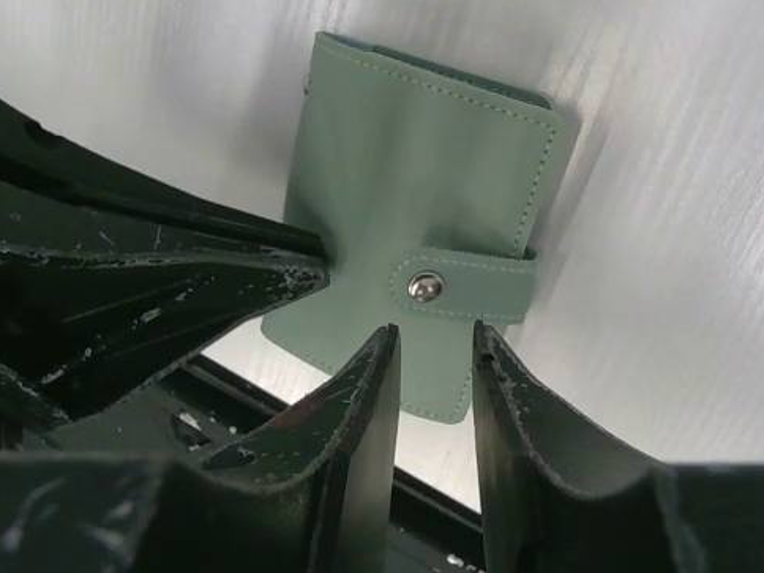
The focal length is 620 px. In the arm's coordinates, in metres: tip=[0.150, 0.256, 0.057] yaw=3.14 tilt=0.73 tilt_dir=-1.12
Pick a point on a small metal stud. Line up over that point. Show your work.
Small metal stud: pixel (425, 284)
Spot straight below the gripper: (476, 302)
Offset right in the picture: about -0.013 m
Offset up in the picture: about 0.005 m
Picture right, in the arm's axes = (cos(yaw), sin(yaw)) = (cos(3.14), sin(3.14)) = (-1.000, 0.002)
Picture up, in the arm's axes = (-sin(yaw), cos(yaw)) = (-0.002, -1.000)
Move = offset right * picture right + offset up * picture up = -0.013 * (-1.000, 0.002) + 0.005 * (-0.002, -1.000) = (0.013, -0.005) m
New position = tip + move = (0.150, 0.256) + (0.013, -0.005) = (0.163, 0.251) m
Distance to move = sqrt(0.013^2 + (-0.005)^2) = 0.014 m
Already lined up (within 0.02 m)? 0.014 < 0.02, so yes
